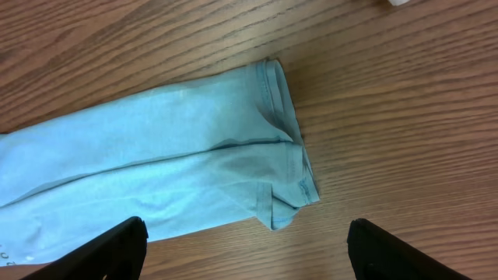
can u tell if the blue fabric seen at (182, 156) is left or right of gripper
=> That's left.
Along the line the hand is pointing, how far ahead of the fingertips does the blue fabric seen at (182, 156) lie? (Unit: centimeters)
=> 16.5 cm more.
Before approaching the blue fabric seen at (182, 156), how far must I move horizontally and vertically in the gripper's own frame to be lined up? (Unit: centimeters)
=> Move the gripper 7.0 cm left and 5.8 cm down.
